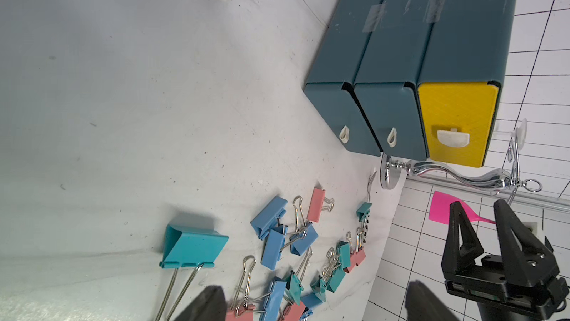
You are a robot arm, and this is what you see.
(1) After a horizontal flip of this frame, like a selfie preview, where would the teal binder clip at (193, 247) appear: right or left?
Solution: Right
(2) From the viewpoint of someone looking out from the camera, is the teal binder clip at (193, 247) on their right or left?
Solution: Left
